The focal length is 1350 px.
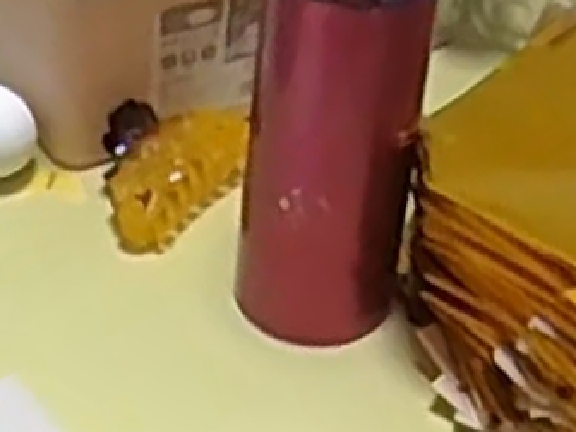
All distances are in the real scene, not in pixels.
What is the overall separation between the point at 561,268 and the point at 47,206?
257mm

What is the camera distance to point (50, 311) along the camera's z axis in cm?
58.6

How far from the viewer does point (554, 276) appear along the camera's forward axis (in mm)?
490

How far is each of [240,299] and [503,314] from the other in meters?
0.119

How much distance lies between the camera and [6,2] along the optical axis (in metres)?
0.644

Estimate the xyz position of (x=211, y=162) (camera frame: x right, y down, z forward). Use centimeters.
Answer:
(-3.6, -2.5, 63.0)

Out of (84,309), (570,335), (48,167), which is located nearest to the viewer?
(570,335)

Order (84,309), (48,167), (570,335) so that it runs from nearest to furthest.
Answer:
1. (570,335)
2. (84,309)
3. (48,167)

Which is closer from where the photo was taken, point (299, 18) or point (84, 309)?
point (299, 18)

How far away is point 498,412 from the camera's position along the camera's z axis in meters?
0.532

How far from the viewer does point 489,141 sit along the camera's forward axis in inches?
22.93

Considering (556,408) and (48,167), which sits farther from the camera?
(48,167)

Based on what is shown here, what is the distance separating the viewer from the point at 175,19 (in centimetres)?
62.9

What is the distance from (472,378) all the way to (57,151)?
0.233m

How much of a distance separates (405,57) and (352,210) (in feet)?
0.222

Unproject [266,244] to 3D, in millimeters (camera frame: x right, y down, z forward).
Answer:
(-9, 12, 555)

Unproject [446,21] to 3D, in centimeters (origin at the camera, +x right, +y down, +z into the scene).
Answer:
(8.7, -10.7, 77.2)

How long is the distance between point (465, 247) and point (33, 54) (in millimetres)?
233

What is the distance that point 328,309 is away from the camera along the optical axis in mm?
564

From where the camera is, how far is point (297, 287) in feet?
1.825

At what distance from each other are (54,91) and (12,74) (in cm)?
3.8

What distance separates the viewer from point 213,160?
631mm
